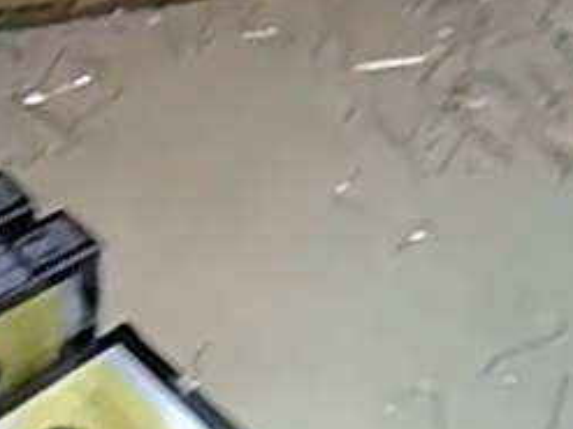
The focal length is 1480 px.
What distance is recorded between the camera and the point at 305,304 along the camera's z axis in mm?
475

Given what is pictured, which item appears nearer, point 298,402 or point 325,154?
point 298,402

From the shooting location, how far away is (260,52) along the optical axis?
54.7 cm

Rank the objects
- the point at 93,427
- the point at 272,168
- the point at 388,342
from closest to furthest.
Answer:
the point at 93,427 < the point at 388,342 < the point at 272,168

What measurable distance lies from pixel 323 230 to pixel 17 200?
0.121 m

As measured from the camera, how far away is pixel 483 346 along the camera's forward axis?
47.1 centimetres

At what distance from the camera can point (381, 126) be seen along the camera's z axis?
534 mm

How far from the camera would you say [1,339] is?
1.316 feet

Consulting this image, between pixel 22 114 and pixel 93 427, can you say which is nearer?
pixel 93 427

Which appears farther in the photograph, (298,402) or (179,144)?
(179,144)

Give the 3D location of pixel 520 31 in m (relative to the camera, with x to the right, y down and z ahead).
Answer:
(0.088, -0.069, 0.573)

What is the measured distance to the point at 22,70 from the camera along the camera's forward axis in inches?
20.88

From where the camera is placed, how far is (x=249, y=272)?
47.9 cm

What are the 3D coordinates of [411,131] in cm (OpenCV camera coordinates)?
(4.4, -3.0, 53.4)

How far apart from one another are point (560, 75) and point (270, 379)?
7.16 inches

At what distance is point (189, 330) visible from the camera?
0.454 metres

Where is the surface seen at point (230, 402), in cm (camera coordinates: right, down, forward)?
(-1.7, 5.6, 44.1)

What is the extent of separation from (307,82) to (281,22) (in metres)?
0.029

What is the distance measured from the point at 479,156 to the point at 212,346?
0.132m

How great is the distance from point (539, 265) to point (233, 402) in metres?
0.119

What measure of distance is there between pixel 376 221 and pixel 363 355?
58 mm

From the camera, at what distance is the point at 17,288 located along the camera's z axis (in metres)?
0.398

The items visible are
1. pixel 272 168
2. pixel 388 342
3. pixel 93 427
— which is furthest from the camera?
pixel 272 168
